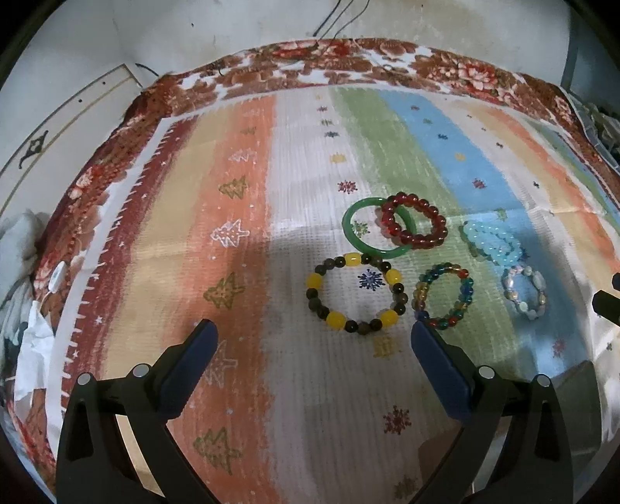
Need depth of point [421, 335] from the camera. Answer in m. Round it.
I'd estimate 0.10 m.
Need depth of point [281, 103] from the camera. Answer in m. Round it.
I'd estimate 0.42 m.
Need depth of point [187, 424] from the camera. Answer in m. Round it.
I'd estimate 0.13 m.
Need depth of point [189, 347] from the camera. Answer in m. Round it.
I'd estimate 0.08 m.
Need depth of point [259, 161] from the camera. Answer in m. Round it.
I'd estimate 0.30 m.
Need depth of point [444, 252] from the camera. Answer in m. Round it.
I'd estimate 0.21 m.
